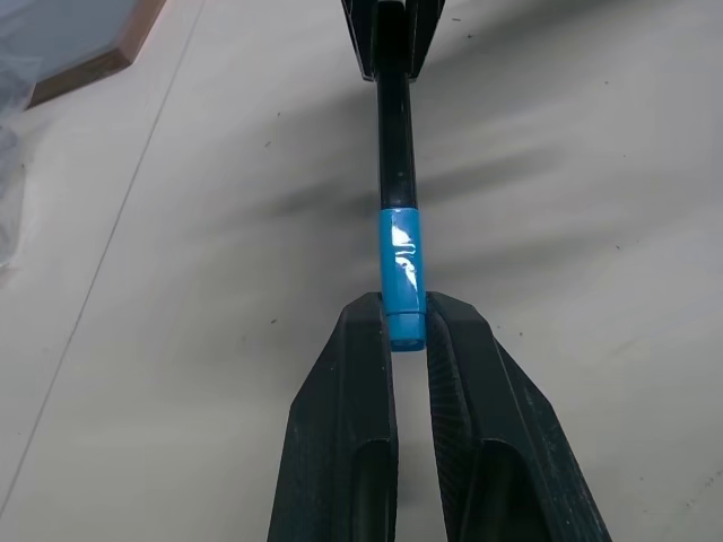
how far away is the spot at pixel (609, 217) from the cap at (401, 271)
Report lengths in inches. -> 4 inches
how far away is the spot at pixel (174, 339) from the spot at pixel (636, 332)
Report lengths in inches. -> 7 inches
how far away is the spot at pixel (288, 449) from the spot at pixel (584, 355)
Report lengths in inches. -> 4 inches
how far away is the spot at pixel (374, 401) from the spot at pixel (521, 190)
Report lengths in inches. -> 5 inches
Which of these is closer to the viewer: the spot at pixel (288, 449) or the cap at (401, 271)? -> The spot at pixel (288, 449)
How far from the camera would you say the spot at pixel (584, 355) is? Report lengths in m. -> 0.13 meters
